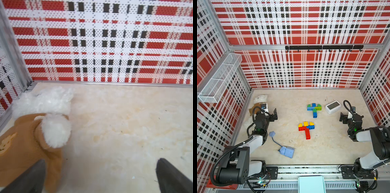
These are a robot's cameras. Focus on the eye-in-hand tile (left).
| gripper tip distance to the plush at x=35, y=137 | 4.6 inches. |
